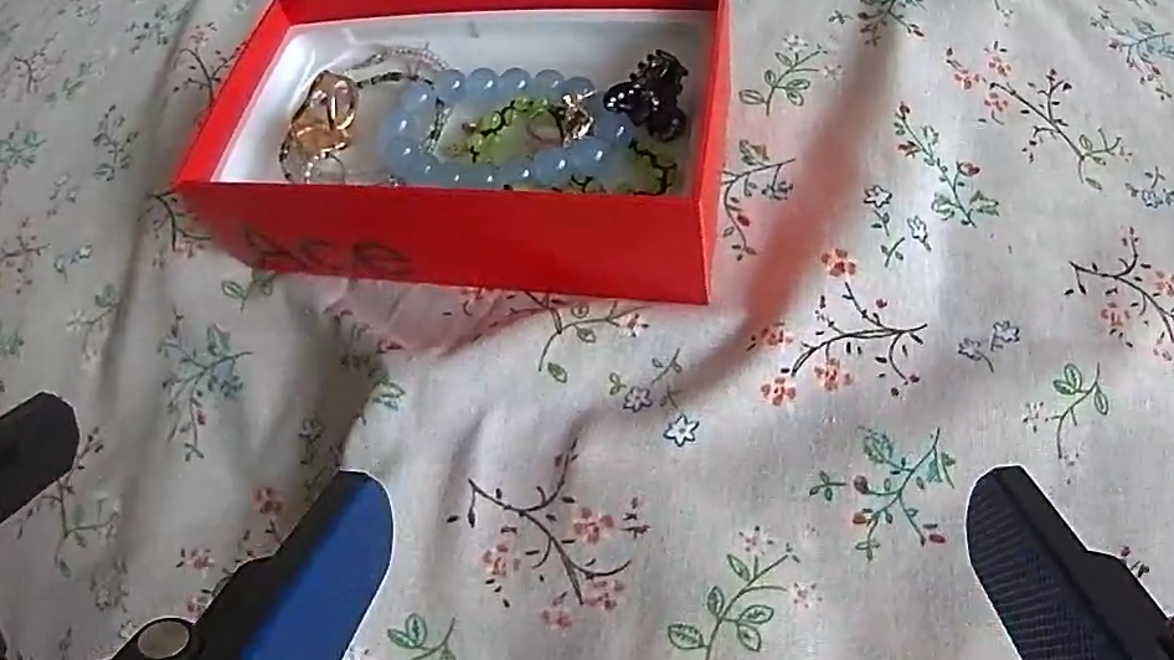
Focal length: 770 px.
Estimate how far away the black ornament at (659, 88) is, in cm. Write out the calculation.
Physical size ~ 2.3 cm
Opposite edges: (636, 125), (678, 61)
Size in pixels = sqrt((678 - 636)**2 + (125 - 61)**2) = 77 px
Depth = focal length * physical size / size in pixels = 770 * 2.3 / 77 = 23.0 cm
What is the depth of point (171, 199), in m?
0.264
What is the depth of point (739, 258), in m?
0.257
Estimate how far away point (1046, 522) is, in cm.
9.2
